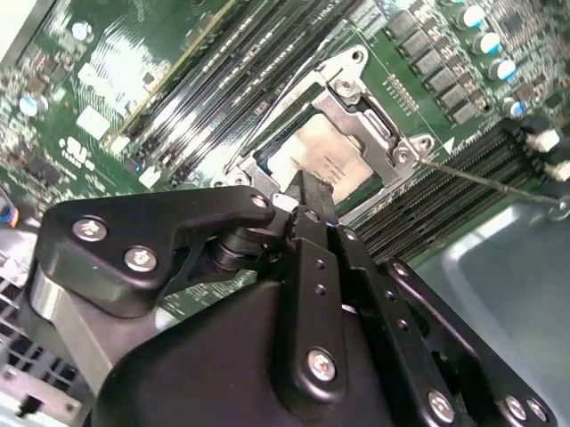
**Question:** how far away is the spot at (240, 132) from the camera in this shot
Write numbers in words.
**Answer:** seven inches

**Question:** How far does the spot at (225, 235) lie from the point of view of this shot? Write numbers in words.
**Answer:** four inches

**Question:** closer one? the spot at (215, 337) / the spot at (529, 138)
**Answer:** the spot at (215, 337)

